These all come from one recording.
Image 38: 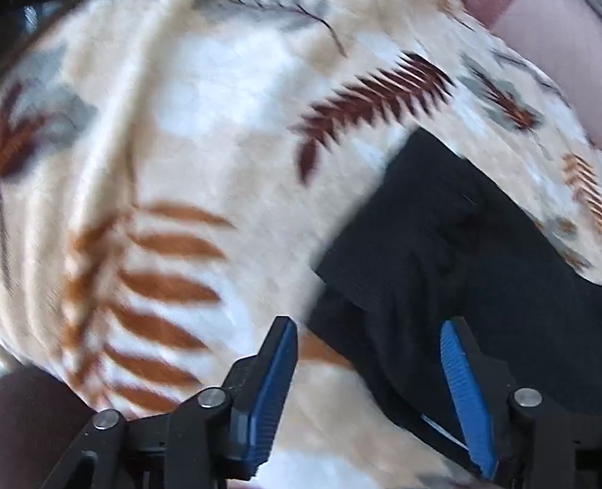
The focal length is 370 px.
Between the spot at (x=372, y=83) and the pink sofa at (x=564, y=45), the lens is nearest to the spot at (x=372, y=83).
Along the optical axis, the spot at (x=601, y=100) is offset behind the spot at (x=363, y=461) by 32.9 centimeters.
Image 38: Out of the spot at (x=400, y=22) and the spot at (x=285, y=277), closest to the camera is the spot at (x=285, y=277).
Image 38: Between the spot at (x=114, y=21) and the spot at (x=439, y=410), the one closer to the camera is the spot at (x=439, y=410).
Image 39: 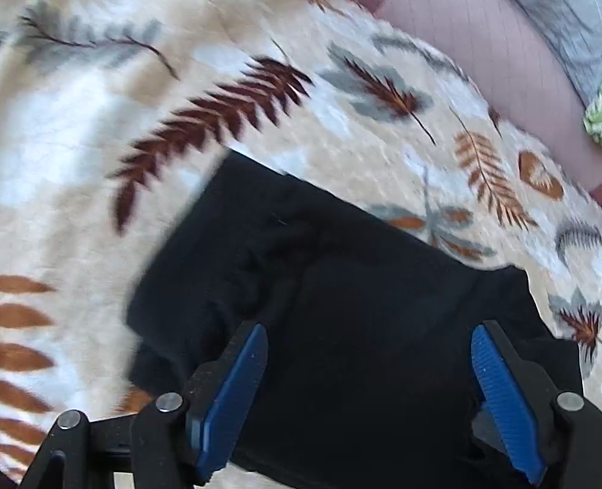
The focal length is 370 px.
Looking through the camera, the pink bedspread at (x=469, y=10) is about 49.8 centimeters away.
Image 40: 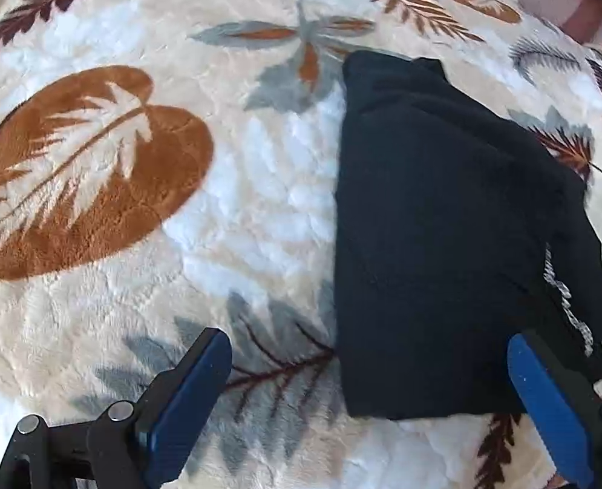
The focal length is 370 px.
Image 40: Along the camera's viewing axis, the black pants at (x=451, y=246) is 14.5 centimeters out.
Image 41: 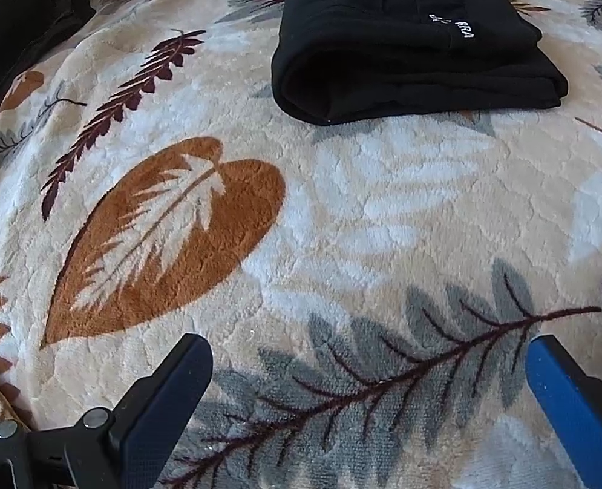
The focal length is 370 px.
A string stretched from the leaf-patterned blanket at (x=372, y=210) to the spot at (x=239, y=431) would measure 11.3 centimeters.
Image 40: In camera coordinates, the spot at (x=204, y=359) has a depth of 10.1 centimeters.
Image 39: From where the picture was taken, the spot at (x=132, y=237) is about 18.4 centimeters away.
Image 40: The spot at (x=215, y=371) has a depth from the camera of 10.7 centimeters.
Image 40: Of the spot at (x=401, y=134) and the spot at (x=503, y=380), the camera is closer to the spot at (x=503, y=380).
